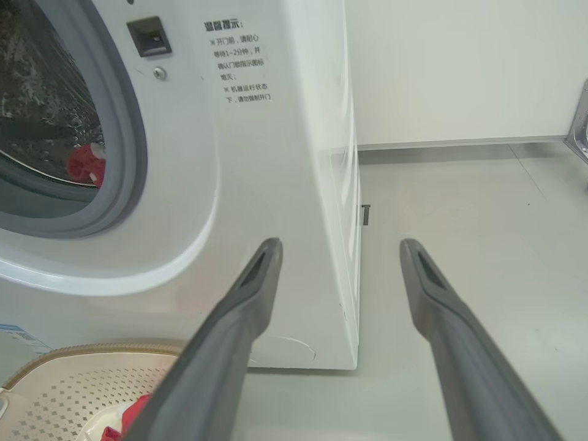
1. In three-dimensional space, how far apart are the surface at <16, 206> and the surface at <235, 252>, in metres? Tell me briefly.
Looks like 0.258 metres.
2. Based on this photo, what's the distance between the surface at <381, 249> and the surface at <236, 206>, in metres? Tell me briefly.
Best guess: 0.451 metres.
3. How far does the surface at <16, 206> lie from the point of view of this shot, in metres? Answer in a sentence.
That's 0.345 metres.
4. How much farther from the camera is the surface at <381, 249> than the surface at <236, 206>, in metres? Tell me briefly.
0.381 metres farther.
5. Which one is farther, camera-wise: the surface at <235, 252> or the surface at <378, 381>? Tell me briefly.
Looks like the surface at <378, 381>.
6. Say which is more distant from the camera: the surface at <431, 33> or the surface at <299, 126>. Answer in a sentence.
It would be the surface at <431, 33>.
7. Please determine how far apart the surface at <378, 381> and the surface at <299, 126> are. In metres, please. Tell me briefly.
Roughly 0.394 metres in a straight line.
